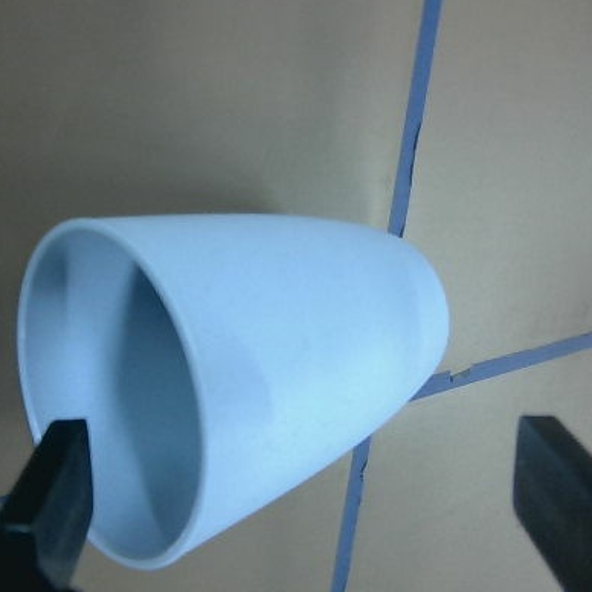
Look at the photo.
Point to the cup.
269,356

